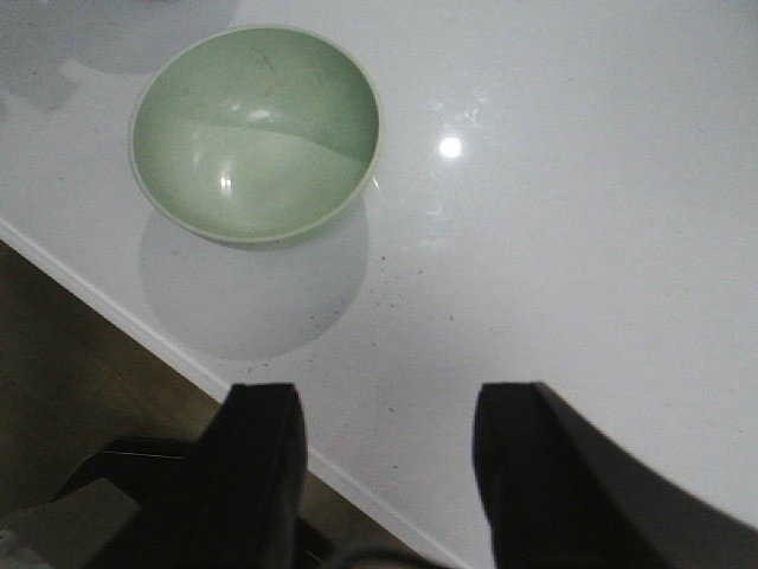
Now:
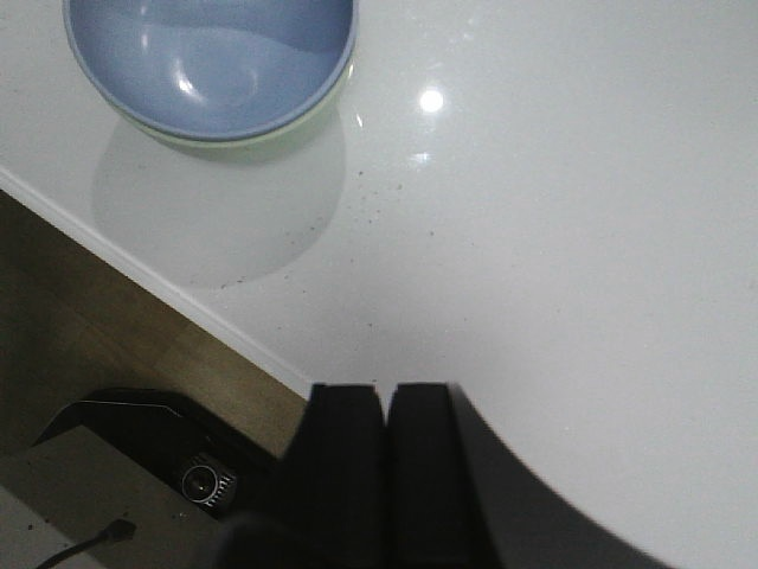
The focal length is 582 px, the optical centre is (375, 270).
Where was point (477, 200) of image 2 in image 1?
[495, 285]
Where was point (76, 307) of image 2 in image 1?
[101, 356]
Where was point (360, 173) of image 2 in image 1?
[382, 258]
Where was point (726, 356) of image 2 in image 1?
[744, 445]
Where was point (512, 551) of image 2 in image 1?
on the gripper
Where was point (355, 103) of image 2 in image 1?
[378, 191]
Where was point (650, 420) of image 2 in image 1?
hidden
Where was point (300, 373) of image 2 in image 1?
[322, 457]
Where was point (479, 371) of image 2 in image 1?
hidden
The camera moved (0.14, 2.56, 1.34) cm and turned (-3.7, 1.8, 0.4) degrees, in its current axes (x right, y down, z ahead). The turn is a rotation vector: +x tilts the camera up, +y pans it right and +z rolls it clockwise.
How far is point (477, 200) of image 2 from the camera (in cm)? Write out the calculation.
In image 1: (495, 285)
Lens distortion: small
Without the rotation = (495, 285) rotated by (3.7, -1.8, -0.4) degrees = (476, 247)
Disparity in y = 247 - 200 = 47 px
Pixels from centre = 247 - 270 = -23 px
Depth = (focal length · move down - pixels from centre · move ahead) / disparity = (582 · 2.56 - (-23) · 1.34) / 47 = (1489.92 - (-30.82)) / 47 = 1520.74 / 47 = 32.4 cm
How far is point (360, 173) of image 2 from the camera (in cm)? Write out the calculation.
In image 1: (382, 258)
Lens distortion: small
Without the rotation = (382, 258) rotated by (3.7, -1.8, -0.4) degrees = (363, 220)
Disparity in y = 220 - 173 = 47 px
Pixels from centre = 220 - 270 = -50 px
Depth = (focal length · move down - pixels from centre · move ahead) / disparity = (582 · 2.56 - (-50) · 1.34) / 47 = (1489.92 - (-67)) / 47 = 1556.92 / 47 = 33.1 cm
